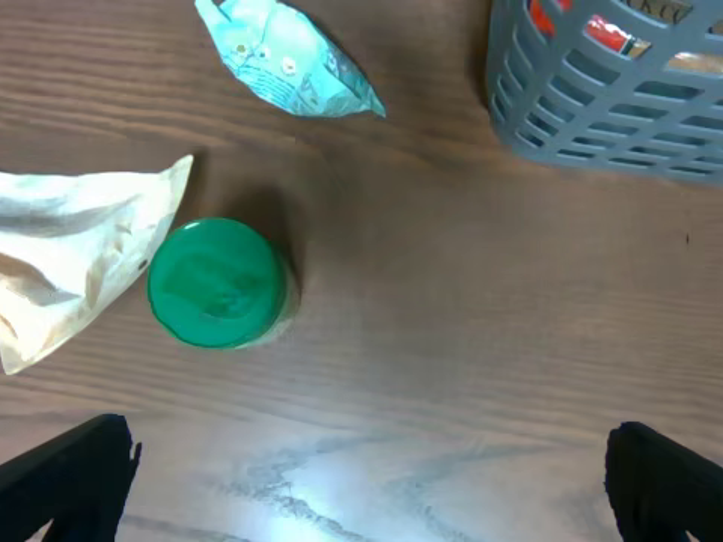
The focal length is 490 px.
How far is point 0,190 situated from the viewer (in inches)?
12.93

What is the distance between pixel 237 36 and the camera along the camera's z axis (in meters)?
0.30

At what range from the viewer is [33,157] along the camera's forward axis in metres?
0.34

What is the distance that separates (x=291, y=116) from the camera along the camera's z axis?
0.34 meters

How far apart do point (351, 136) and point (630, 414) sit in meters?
0.26

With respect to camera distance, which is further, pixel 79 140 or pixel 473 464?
pixel 79 140

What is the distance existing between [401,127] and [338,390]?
0.18 metres

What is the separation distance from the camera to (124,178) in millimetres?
332

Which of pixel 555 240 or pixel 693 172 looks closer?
pixel 693 172

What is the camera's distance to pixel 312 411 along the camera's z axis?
1.036 feet

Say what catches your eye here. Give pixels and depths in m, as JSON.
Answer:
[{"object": "beige bag", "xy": [36, 249], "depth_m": 0.281}, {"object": "teal packet", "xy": [289, 60], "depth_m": 0.306}, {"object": "green-lidded jar", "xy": [217, 283], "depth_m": 0.243}]

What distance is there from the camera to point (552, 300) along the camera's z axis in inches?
12.80

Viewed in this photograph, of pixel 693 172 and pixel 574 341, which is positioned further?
pixel 574 341

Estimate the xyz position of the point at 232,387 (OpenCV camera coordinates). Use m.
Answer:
(-0.083, 0.076, 0.318)

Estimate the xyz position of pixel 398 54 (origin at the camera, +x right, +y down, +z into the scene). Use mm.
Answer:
(26, -154, 347)

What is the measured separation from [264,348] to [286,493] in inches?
3.63

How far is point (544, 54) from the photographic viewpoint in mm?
205

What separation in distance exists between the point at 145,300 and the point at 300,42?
191 mm
